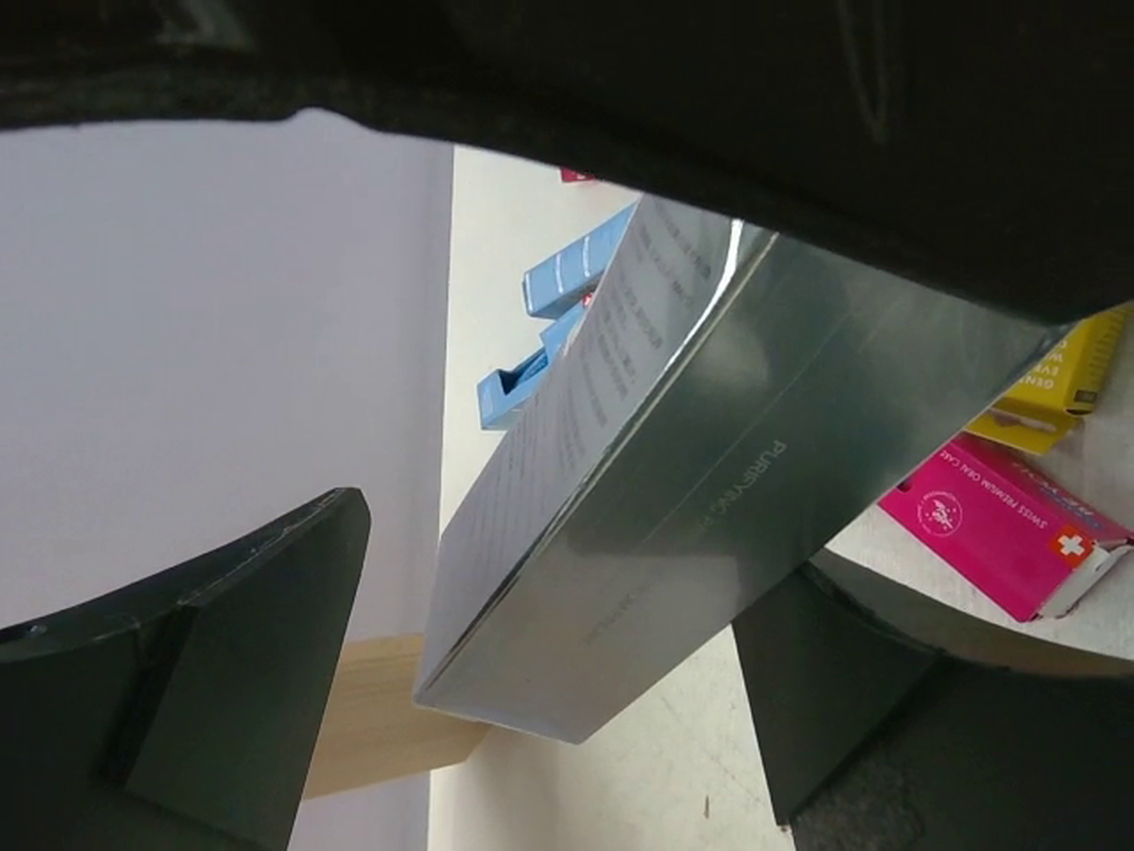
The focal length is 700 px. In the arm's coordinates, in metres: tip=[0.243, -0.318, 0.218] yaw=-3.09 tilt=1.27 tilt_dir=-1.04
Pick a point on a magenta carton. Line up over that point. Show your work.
Magenta carton: pixel (1014, 532)
Spot straight below the gripper: (540, 513)
Error right in the picture ≈ 0.020 m
Error up in the picture ≈ -0.004 m
Picture right, in the arm's axes = (cos(yaw), sin(yaw)) = (cos(-3.09), sin(-3.09)) = (-0.999, -0.052)
Picture up, in the arm's axes = (-sin(yaw), cos(yaw)) = (0.052, -0.999)
Move = error right × picture right + error up × picture up = 0.020 × (-0.999, -0.052) + (-0.004) × (0.052, -0.999) = (-0.020, 0.003) m
Target = tip + move = (0.243, -0.318) + (-0.020, 0.003) = (0.223, -0.315) m
Length of the move = √((-0.020)² + 0.003²) = 0.02022 m
Lined up already (within 0.02 m)? 0.02022 ≥ 0.02, so no
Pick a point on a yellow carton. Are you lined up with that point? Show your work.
Yellow carton: pixel (1046, 403)
Spot straight below the gripper: (540, 513)
Error right in the picture ≈ 0.031 m
Error up in the picture ≈ 0.037 m
Picture right, in the arm's axes = (cos(yaw), sin(yaw)) = (cos(-3.09), sin(-3.09)) = (-0.999, -0.052)
Picture up, in the arm's axes = (-sin(yaw), cos(yaw)) = (0.052, -0.999)
Move = error right × picture right + error up × picture up = 0.031 × (-0.999, -0.052) + 0.037 × (0.052, -0.999) = (-0.029, -0.039) m
Target = tip + move = (0.243, -0.318) + (-0.029, -0.039) = (0.214, -0.357) m
Length of the move = √((-0.029)² + (-0.039)²) = 0.049 m
Lined up (within 0.02 m)? 0.049 ≥ 0.02, so no
